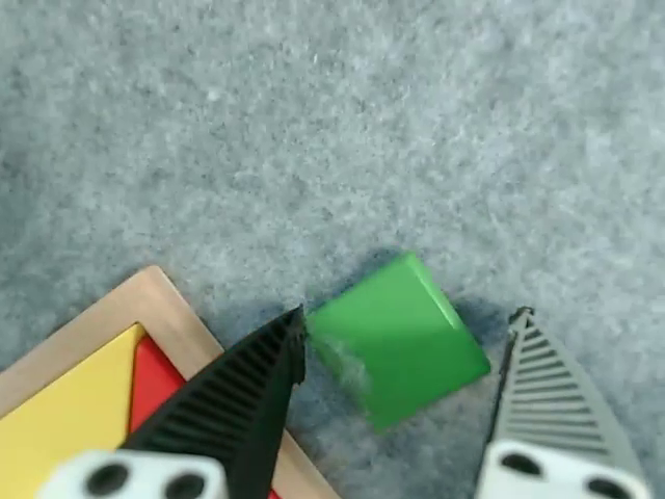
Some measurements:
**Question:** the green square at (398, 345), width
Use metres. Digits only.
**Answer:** 0.033

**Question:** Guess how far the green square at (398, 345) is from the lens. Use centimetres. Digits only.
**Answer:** 11.6

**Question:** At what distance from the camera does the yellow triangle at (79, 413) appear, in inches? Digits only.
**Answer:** 5.0

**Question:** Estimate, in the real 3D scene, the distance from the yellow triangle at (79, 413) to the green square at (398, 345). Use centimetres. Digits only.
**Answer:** 8.8

